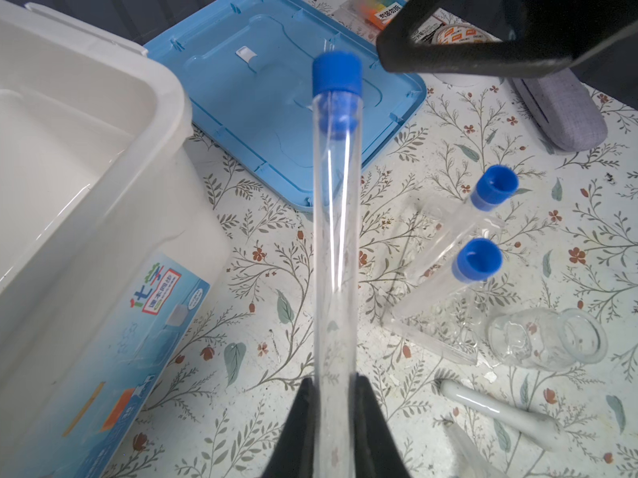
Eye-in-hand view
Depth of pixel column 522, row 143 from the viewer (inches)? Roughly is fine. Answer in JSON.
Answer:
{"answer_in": 13}
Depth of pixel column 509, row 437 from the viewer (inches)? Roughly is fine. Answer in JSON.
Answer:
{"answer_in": 9}
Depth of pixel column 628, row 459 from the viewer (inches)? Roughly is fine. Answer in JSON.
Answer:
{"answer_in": 8}
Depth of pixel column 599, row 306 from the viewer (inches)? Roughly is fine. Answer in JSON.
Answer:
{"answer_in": 10}
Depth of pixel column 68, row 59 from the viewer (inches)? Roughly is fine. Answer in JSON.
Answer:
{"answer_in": 6}
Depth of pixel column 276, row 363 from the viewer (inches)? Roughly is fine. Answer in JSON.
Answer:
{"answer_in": 10}
